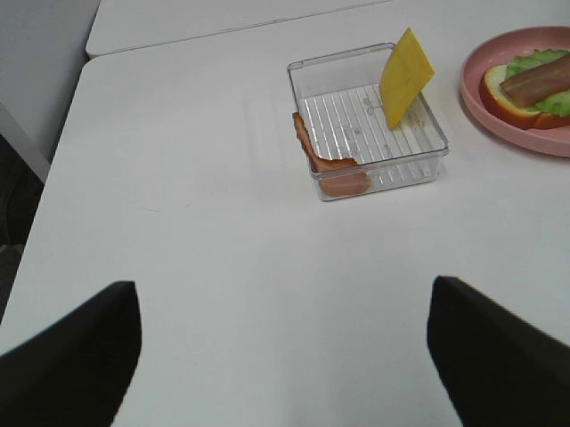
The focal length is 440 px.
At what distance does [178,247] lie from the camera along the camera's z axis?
17.31 inches

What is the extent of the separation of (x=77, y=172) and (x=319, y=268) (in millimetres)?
322

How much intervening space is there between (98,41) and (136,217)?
39.7 cm

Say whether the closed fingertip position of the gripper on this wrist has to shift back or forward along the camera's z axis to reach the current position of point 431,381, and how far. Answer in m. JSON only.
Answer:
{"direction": "forward", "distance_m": 0.208}

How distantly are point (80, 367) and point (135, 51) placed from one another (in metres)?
0.682

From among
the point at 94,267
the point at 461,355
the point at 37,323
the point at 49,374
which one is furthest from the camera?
the point at 94,267

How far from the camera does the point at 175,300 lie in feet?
1.321

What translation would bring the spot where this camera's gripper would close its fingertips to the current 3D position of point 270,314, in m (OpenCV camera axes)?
(-0.011, 0.073, 0.259)

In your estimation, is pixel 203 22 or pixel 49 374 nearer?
pixel 49 374

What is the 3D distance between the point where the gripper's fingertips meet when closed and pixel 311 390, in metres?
0.246

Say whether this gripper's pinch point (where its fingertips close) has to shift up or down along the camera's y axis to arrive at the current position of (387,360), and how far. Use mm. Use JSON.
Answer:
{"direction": "down", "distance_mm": 97}

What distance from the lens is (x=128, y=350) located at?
111mm

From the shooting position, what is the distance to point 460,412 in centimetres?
10.5

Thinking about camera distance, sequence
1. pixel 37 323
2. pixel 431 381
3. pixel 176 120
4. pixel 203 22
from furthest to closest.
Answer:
pixel 203 22
pixel 176 120
pixel 37 323
pixel 431 381

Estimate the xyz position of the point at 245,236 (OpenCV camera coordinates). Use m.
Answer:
(-0.038, 0.042, 0.438)

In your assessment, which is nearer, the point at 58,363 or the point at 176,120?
the point at 58,363

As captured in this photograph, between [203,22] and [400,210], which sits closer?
[400,210]

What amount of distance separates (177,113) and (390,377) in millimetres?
409

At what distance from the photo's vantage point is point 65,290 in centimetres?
42.6

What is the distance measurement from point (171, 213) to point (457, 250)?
0.940 feet

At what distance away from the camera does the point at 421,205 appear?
0.433 meters

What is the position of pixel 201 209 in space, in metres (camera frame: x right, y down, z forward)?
(-0.087, 0.017, 0.468)

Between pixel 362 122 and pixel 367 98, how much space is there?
0.147 ft

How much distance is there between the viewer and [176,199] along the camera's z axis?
482 mm

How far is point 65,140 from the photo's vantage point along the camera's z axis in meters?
0.572

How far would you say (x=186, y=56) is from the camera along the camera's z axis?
66.3cm

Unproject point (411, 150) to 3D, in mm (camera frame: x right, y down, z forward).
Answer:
(140, -47, 479)
